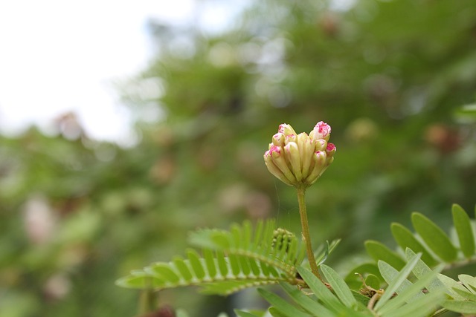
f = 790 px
Estimate depth: the bud cluster located at column 300, row 154. Reply in plain English. 186 mm, roughly.
How wide does the hand have to open to take the bud cluster located at column 300, row 154? Reply in plain English. About 16 mm across.
Figure out the length of the green stem located at column 306, row 230. Reply in plain English. Around 22 mm, longest side.
how far is it the bud cluster located at column 300, row 154 to the green stem located at column 306, row 230
Reply in plain English. Roughly 18 mm.
